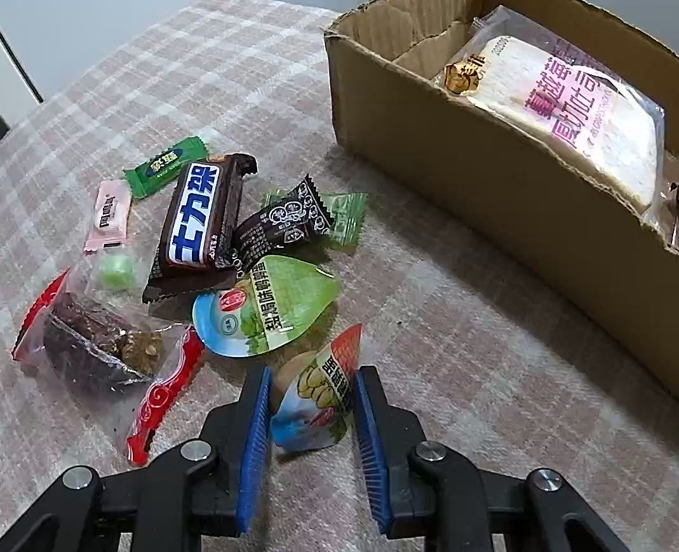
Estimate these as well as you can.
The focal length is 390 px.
I need the actual distance from the green-lidded jelly cup near (270,307) to the brown chocolate bar near (201,222), not the on-screen one. Give it in millimeters.
48 mm
Say the depth of point (358,541). Give it in millimeters.
105 mm
Give me the range from the camera to the bread pack near (566,117). Give it in millimeters.
140 mm
Is the brown chocolate bar near (201,222) less than 300 mm away from where the picture was taken?
yep
How far is the cardboard box near (496,231) from me, looking through this camera, in millimeters?
147 mm
Estimate the distance from the camera to the black packet near (283,225). Give it in millimeters.
152 mm
